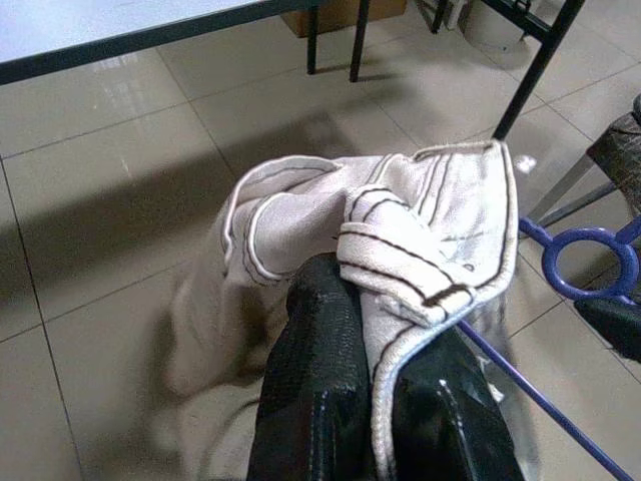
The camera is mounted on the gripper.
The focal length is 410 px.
Query: camera-to-point (x=52, y=355) minus camera-to-point (x=373, y=209)?
Result: It's 77.0 cm farther away.
Query: what is distance between point (x=32, y=250) and point (x=16, y=222)
Result: They're about 8.9 cm apart.
Query: What distance is point (x=39, y=155) from the camera at?
Result: About 106.3 cm.
Query: What's the depth to point (x=32, y=250)?
Result: The camera is 94.1 cm from point (x=32, y=250).
Query: please estimate depth for point (x=163, y=254)
Result: 95.8 cm or so.
